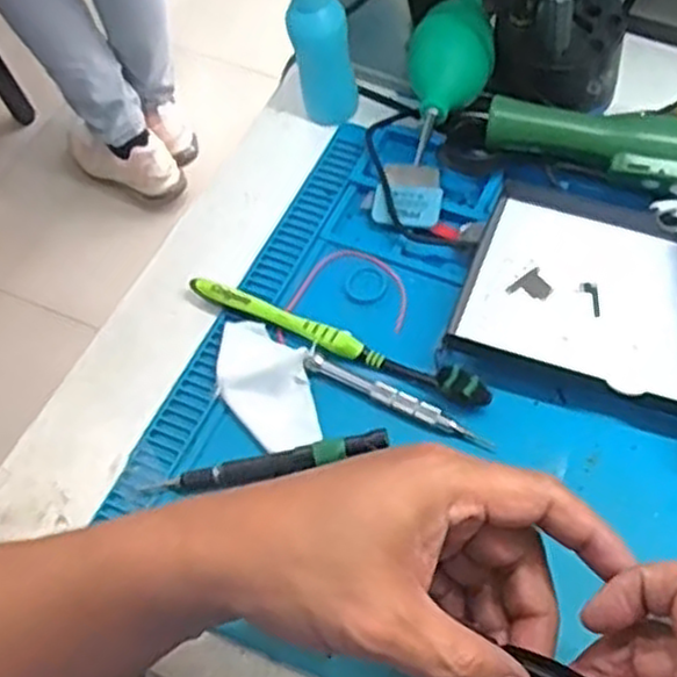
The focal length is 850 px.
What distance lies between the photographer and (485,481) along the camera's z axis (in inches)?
12.07

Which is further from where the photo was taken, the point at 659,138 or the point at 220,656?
the point at 659,138

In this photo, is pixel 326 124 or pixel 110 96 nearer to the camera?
pixel 326 124

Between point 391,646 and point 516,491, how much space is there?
7.2 centimetres

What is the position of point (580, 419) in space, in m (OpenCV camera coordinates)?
(0.128, 0.043, 0.436)

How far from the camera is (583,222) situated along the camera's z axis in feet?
1.581

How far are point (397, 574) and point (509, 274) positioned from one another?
22.8 cm

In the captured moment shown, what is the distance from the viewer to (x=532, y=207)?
19.28 inches

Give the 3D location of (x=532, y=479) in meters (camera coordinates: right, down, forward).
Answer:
(0.073, 0.053, 0.311)

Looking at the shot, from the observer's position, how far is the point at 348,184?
1.760 feet

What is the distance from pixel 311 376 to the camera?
0.467m

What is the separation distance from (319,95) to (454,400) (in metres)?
0.226

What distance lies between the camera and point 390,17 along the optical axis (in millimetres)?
534

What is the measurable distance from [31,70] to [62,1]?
326 millimetres

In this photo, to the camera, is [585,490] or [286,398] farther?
[286,398]

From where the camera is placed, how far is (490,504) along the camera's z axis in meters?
0.306

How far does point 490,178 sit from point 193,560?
1.024ft

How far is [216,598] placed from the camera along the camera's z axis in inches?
11.97

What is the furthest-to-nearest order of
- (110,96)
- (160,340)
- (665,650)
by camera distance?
(110,96)
(160,340)
(665,650)

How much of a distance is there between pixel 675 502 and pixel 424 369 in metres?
0.150

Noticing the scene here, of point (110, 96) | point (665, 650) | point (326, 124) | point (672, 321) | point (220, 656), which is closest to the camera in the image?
point (665, 650)

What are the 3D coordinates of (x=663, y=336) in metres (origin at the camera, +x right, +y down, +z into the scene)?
(0.175, -0.001, 0.441)

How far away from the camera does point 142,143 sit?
1504mm
